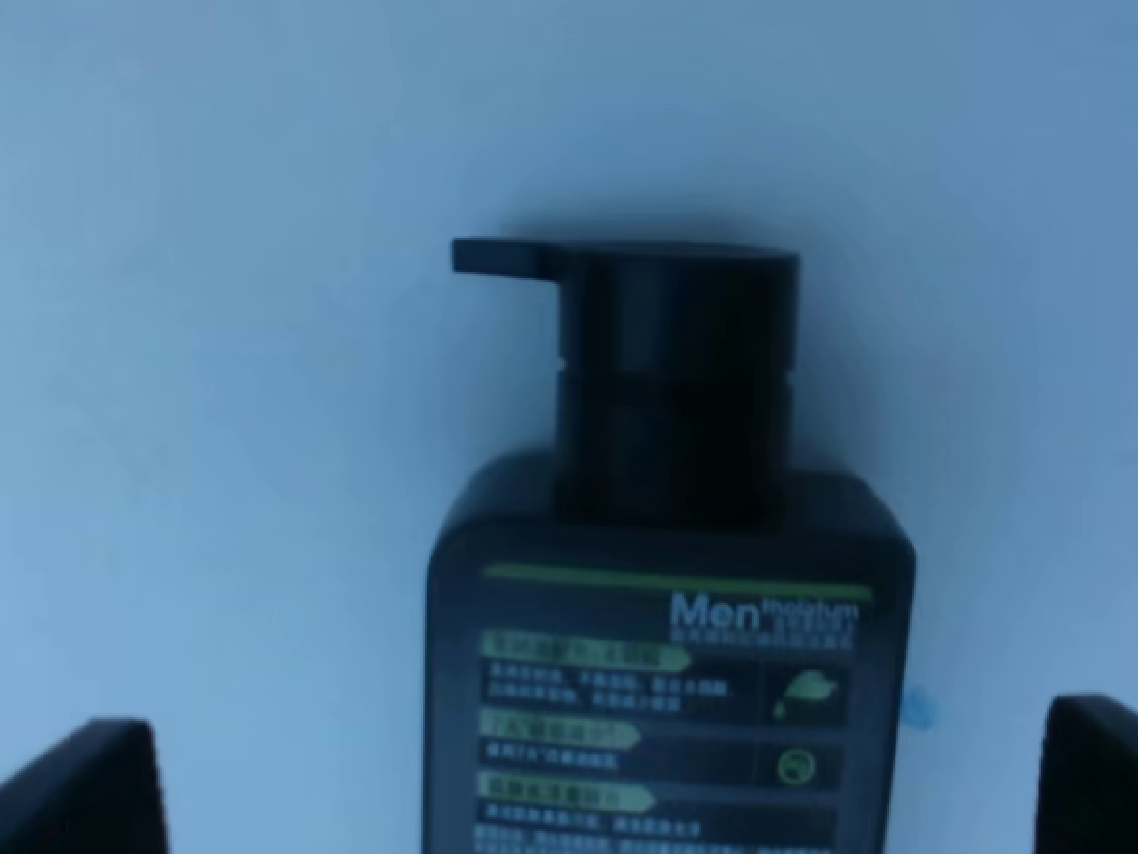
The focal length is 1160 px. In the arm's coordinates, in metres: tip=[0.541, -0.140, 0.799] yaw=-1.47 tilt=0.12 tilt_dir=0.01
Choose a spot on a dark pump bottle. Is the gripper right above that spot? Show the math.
Dark pump bottle: at (671, 613)
Going straight down, the gripper lands at: (591, 643)
Error right in the image ≈ 0.010 m
Error up in the image ≈ 0.004 m
Image right, in the arm's axes = (cos(yaw), sin(yaw)) = (cos(-1.47), sin(-1.47)) = (0.101, -0.995)
Image up, in the arm's axes = (-sin(yaw), cos(yaw)) = (0.995, 0.101)
Move = error right × image right + error up × image up = 0.010 × (0.101, -0.995) + 0.004 × (0.995, 0.101) = (0.005, -0.010) m
Target = tip + move = (0.541, -0.140) + (0.005, -0.010) = (0.546, -0.150) m
Length of the move = √(0.005² + (-0.010)²) = 0.011 m
Lined up (within 0.02 m)? 0.011 < 0.02, so yes
